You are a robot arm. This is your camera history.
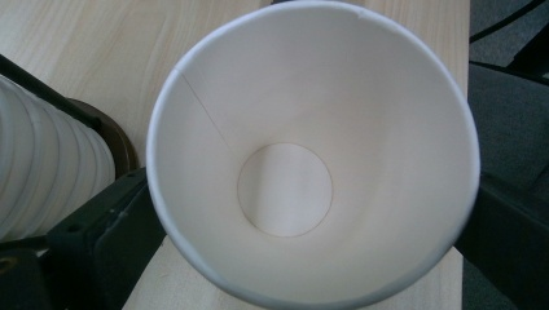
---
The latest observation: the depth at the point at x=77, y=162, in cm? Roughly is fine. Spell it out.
Thirteen centimetres
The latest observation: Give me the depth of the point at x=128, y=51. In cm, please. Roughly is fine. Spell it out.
Twenty centimetres
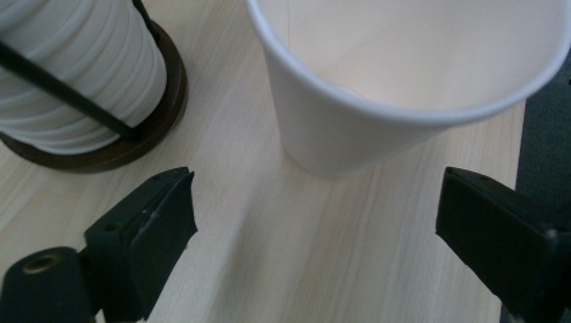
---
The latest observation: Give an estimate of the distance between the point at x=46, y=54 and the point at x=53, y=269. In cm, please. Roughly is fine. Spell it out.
Eight centimetres
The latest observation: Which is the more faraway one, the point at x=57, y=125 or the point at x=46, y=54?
The point at x=57, y=125
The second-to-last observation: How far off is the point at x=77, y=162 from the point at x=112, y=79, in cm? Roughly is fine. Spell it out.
Eight centimetres
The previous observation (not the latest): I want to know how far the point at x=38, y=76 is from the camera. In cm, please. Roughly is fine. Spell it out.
Nineteen centimetres
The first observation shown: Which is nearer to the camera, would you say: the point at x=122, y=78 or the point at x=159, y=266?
The point at x=159, y=266
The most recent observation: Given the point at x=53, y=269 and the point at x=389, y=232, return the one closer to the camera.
The point at x=53, y=269
